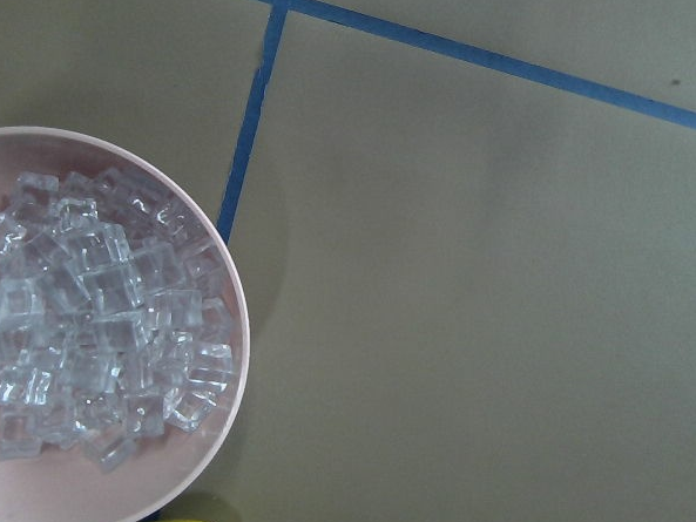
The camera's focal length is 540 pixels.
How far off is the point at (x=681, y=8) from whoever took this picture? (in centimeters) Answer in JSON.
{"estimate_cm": 35.2}

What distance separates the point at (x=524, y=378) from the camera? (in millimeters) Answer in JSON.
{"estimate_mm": 372}

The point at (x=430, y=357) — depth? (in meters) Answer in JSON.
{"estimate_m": 0.368}

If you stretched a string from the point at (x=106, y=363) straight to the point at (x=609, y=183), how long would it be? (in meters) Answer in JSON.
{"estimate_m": 0.332}

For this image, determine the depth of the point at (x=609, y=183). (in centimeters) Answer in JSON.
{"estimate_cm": 36.1}

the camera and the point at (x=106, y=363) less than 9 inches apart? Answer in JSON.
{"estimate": false}

